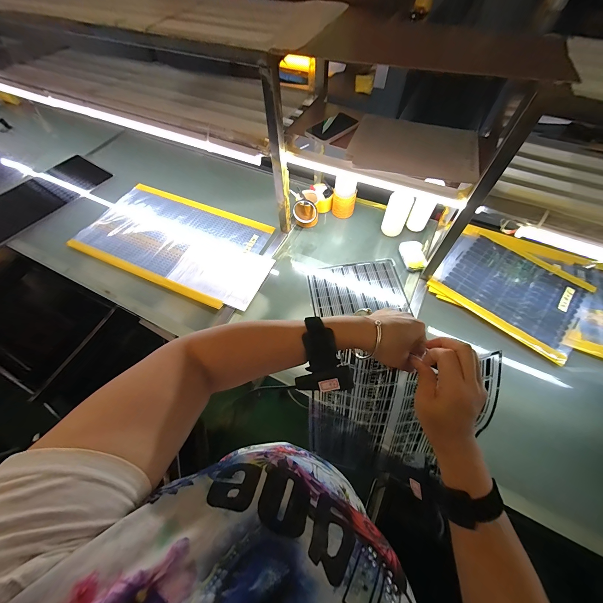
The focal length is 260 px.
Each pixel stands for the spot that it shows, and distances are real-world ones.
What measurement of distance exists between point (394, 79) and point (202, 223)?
1190 millimetres

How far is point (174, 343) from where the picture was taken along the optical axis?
0.938ft

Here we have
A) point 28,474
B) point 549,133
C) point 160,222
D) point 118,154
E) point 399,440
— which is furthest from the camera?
point 549,133

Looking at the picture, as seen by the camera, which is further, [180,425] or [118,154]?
[118,154]

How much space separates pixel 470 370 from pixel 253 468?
0.25 meters

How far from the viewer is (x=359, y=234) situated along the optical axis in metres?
0.92

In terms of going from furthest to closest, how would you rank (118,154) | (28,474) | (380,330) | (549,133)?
(549,133)
(118,154)
(380,330)
(28,474)

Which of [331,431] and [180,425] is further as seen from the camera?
[331,431]

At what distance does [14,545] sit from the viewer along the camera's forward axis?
126 millimetres

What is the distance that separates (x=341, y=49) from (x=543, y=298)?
1.69 meters

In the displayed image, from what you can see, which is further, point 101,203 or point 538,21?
point 538,21

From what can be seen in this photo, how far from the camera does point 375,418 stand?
1.468 ft

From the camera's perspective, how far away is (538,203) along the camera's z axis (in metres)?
0.55

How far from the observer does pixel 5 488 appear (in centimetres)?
14.3

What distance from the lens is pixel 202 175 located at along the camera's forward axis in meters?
1.35

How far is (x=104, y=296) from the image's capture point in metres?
0.79

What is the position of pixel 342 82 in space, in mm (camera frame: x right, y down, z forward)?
(261, -1385, 1645)

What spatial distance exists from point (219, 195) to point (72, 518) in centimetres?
151.0

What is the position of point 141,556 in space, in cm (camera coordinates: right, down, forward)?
(-9.5, 15.2, 15.5)

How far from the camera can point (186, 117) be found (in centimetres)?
91.3

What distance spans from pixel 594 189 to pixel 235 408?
1.36 meters

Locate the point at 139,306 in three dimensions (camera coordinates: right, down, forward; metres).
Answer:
(-0.485, 0.014, 0.778)

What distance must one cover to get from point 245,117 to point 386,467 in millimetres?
1136
